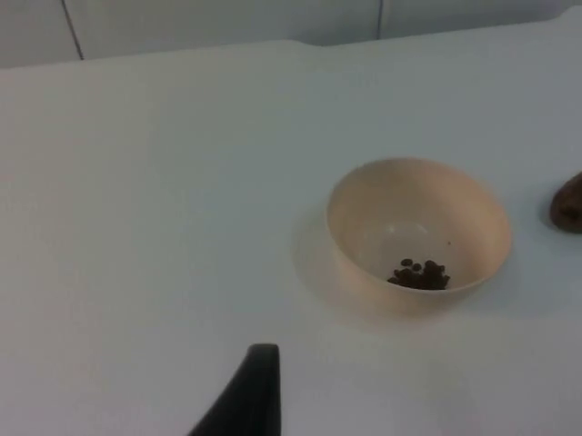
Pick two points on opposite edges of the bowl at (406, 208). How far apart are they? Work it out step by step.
Actual size ≈ 14.2 cm
Edges: (326, 221), (510, 233)
Size in the image = √((510 − 326)² + (233 − 221)²) = 184 px
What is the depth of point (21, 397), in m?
0.410
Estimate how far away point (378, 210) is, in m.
0.506
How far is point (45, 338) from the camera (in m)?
0.443
